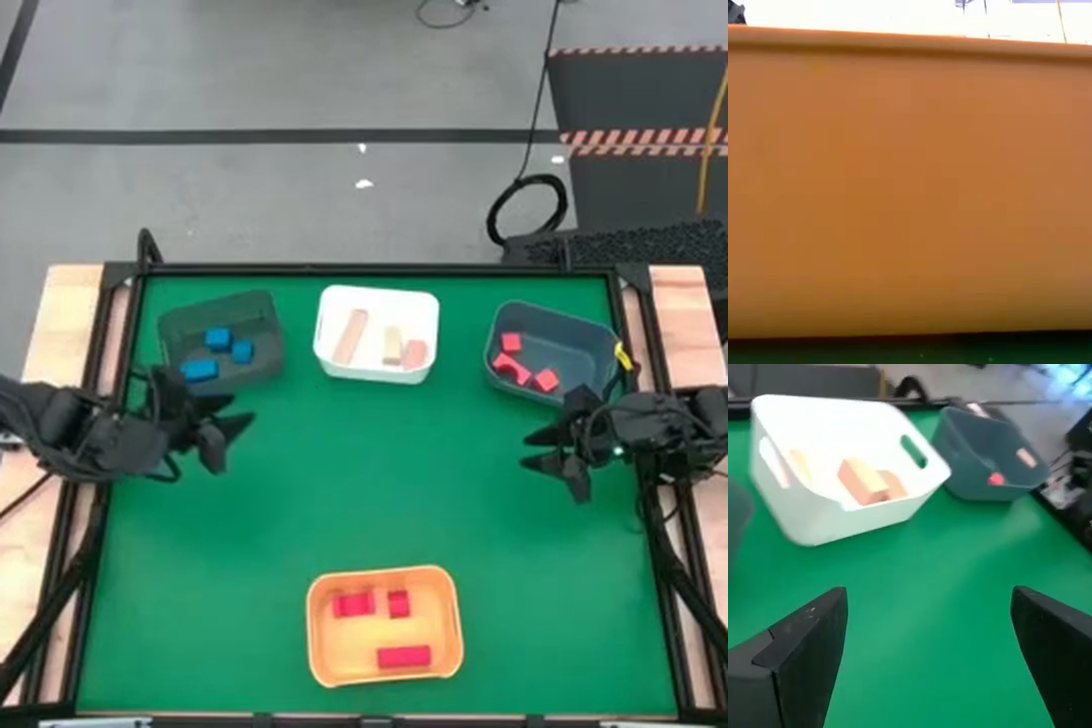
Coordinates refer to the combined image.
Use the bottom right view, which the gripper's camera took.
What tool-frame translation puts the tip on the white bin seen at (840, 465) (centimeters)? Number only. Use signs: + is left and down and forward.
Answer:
(7.9, -1.5, 30.6)
